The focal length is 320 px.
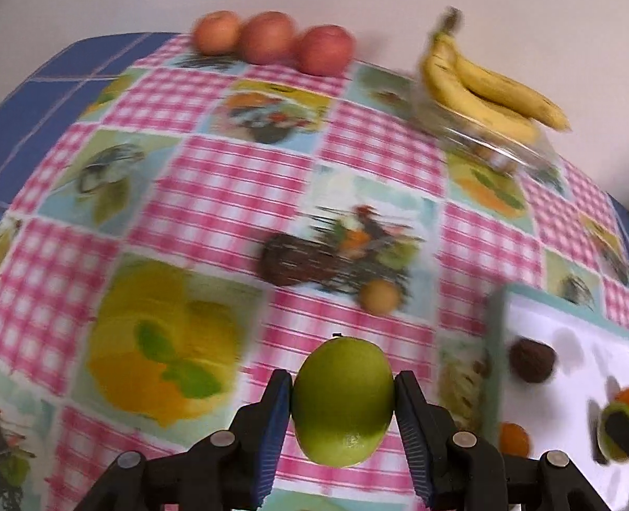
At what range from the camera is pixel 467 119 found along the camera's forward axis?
287mm

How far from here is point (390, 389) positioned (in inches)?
3.92

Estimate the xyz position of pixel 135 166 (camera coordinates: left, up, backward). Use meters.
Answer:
(0.165, 0.086, -0.255)

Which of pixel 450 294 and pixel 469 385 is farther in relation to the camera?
pixel 450 294

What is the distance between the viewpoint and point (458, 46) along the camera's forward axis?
354mm

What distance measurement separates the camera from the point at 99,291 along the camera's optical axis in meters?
0.196

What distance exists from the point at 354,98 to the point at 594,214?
413 millimetres

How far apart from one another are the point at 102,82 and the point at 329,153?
341 millimetres

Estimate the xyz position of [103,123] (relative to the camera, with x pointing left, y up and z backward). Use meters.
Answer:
(0.235, 0.154, -0.279)

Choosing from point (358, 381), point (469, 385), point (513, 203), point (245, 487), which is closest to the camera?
point (245, 487)

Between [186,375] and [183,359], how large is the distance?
11 millimetres

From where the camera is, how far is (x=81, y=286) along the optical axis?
0.195m

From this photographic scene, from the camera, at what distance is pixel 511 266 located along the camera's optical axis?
0.868ft

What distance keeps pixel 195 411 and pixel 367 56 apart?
48.9 cm

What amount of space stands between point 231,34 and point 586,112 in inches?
21.47

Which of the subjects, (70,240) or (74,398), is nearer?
(74,398)

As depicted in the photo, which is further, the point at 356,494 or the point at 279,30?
the point at 279,30

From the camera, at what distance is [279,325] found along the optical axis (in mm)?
208

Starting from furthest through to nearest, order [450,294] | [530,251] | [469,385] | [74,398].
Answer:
[530,251] > [450,294] > [469,385] > [74,398]

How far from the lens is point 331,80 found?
37.7 cm

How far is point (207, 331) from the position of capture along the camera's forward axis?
198mm

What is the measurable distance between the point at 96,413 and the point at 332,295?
186 mm

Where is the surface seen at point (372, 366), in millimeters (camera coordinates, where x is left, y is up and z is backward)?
(-19, -36, -100)
